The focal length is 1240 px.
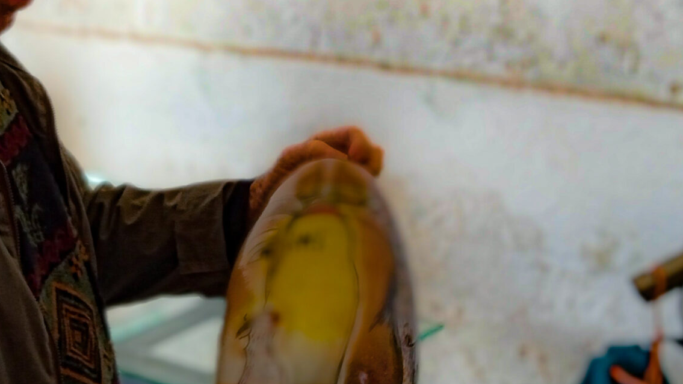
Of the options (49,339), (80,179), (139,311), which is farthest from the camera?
(139,311)

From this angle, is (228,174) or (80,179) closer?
(80,179)

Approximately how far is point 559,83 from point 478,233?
0.32 m

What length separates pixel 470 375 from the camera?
2.31m

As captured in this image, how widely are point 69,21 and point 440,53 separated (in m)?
0.92

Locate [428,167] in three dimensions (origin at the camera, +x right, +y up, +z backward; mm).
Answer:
(154, 45, -2254)

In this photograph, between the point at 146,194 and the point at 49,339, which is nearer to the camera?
the point at 49,339

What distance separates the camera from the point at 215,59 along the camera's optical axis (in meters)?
2.47

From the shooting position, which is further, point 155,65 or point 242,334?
point 155,65

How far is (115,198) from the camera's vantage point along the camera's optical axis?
1.53 metres

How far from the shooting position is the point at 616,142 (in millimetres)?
2049

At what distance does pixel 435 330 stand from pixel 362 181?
0.72 metres

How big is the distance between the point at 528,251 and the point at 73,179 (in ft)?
3.23

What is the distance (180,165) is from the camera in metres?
2.59

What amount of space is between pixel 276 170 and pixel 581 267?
2.70 feet

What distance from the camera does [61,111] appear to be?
108 inches

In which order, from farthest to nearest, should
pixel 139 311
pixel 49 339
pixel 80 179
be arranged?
pixel 139 311, pixel 80 179, pixel 49 339

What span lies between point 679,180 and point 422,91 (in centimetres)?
47

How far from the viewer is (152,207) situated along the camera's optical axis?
4.94 ft

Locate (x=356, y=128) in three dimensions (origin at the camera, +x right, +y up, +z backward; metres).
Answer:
(0.02, 0.08, -1.48)

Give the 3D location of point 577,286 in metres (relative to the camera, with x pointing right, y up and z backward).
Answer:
(0.39, -0.15, -2.14)

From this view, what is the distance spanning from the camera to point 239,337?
1.28 meters

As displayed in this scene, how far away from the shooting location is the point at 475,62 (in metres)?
2.16
